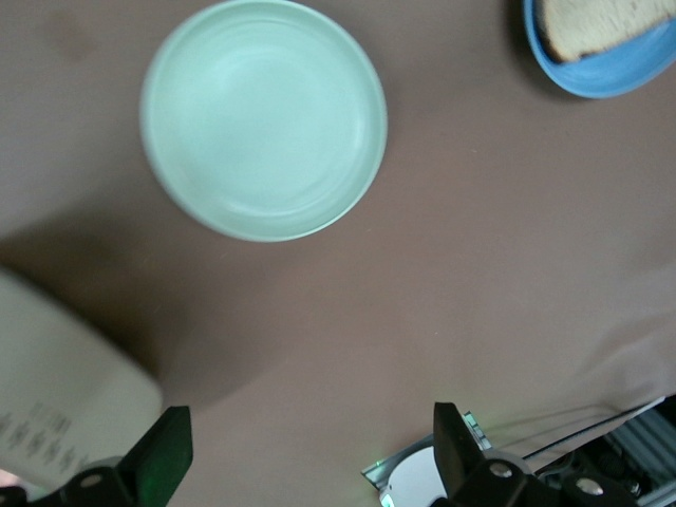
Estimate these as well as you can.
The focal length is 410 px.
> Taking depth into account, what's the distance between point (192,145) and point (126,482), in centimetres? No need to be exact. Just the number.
29
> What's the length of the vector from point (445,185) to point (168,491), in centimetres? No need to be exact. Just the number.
38
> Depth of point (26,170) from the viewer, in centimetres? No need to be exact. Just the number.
34
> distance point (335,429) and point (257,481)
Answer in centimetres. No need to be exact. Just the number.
14
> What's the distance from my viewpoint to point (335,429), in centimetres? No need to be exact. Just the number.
58
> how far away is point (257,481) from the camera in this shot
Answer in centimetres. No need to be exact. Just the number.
59
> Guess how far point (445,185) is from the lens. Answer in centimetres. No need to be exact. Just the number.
43
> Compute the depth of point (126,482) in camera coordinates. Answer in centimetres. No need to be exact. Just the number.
11
